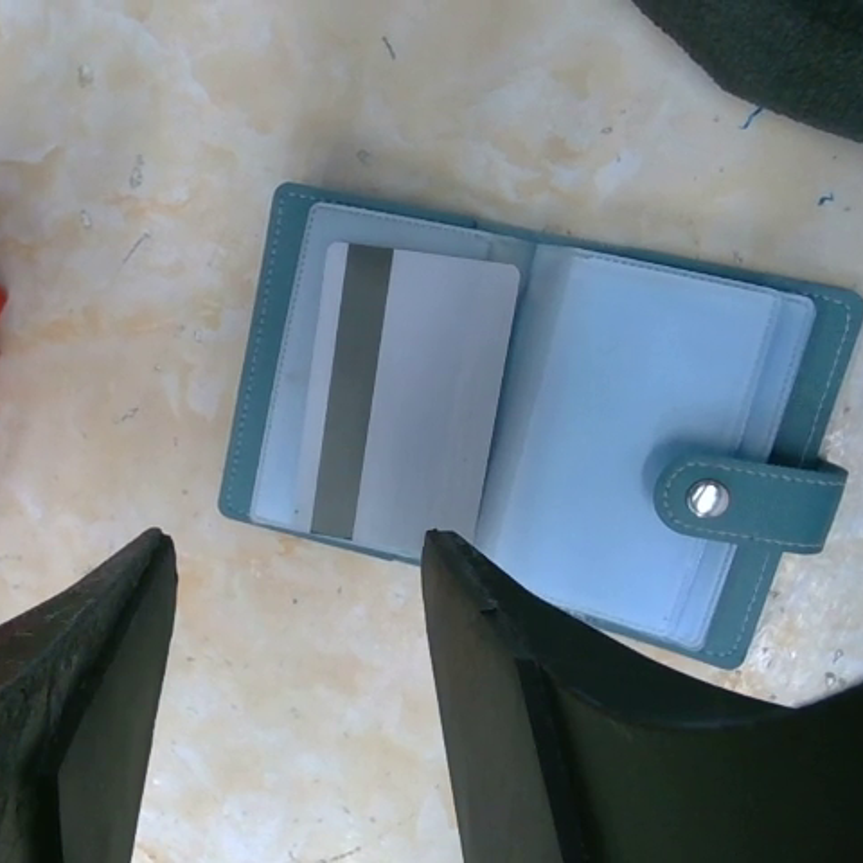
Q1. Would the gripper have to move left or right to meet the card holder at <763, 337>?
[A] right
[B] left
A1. A

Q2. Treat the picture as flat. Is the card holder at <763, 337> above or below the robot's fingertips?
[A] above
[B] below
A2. A

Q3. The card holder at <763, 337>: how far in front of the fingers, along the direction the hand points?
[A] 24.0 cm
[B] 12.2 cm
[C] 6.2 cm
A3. C

